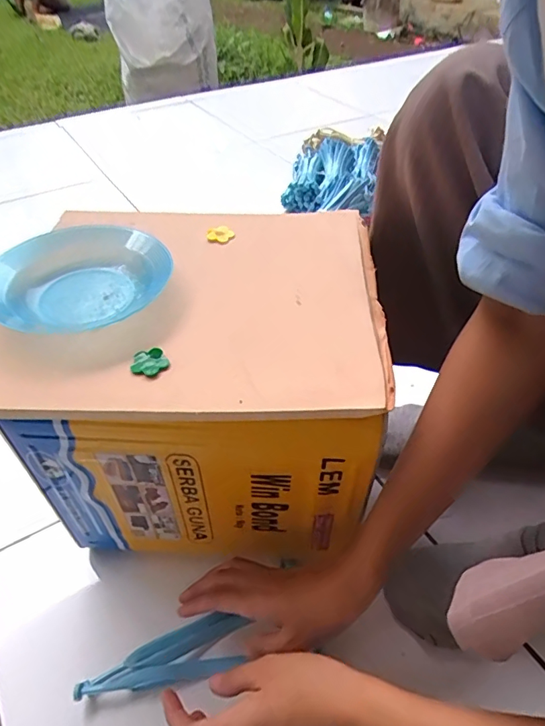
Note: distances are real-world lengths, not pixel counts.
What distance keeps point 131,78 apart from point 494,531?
5.185 feet

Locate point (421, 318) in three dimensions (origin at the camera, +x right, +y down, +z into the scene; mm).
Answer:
(133, -40, 421)

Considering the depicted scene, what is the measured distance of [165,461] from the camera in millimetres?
331

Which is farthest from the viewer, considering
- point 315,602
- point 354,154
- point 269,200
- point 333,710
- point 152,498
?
point 269,200

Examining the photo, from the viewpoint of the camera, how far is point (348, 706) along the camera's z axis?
0.266 m

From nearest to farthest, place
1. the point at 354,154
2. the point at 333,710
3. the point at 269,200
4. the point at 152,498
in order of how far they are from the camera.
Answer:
the point at 333,710 → the point at 152,498 → the point at 354,154 → the point at 269,200

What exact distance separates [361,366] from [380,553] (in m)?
0.135

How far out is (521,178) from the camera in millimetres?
252

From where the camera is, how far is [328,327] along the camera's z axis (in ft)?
1.078

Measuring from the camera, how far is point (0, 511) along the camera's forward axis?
460 mm

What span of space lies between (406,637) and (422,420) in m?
0.211

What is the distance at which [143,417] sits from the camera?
0.283 m

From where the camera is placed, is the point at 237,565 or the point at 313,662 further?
the point at 237,565

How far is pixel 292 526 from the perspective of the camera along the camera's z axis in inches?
15.42

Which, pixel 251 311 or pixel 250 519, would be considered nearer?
pixel 251 311

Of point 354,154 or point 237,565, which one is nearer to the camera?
point 237,565

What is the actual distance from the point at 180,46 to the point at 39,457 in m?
1.612

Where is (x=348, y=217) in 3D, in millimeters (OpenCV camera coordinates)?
(67, -130, 418)

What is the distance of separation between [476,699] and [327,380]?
1.012 feet

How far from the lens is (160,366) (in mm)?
298

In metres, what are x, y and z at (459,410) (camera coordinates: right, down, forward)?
(0.129, 0.033, 0.324)

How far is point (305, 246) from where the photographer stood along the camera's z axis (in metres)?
0.402

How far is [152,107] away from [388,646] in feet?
4.473
